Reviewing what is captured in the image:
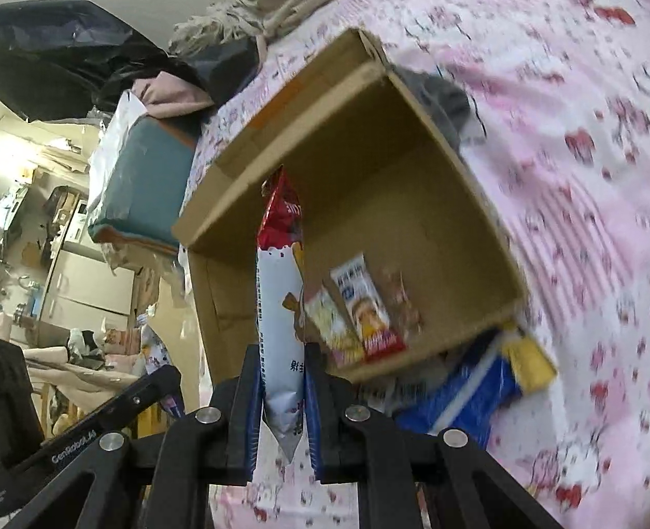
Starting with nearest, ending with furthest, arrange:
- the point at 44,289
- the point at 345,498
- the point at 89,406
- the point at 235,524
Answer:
the point at 345,498 < the point at 235,524 < the point at 89,406 < the point at 44,289

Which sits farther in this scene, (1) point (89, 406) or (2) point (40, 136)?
(2) point (40, 136)

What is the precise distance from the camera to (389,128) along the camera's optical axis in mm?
258

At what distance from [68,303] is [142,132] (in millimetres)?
2046

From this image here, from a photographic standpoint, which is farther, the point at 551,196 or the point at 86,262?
the point at 86,262

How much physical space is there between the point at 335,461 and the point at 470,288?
21.9cm

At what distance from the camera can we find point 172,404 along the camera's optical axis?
0.649 feet

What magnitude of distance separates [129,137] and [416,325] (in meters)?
0.871

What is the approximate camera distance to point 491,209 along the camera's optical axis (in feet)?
0.843

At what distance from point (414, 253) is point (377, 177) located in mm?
89

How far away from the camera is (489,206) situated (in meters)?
0.259

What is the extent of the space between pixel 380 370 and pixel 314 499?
19.8 cm

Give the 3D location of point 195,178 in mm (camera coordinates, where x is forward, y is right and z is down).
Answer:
(751, -327, -223)

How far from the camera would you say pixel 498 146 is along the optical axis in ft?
0.834

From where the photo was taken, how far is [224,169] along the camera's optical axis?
17.99 inches

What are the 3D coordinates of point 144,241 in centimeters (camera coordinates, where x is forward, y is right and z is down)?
(60.5, -38.4, -5.1)

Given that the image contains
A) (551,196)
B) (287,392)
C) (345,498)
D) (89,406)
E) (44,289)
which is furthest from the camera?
(44,289)

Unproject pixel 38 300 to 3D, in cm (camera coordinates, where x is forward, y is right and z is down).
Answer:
(168.7, -215.3, 26.4)

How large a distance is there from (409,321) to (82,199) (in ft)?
10.556

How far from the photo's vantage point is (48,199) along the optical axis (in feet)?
7.175

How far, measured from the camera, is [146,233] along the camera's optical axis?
60.5cm

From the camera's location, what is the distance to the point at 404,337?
0.892 ft

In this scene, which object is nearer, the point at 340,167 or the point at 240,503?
the point at 340,167
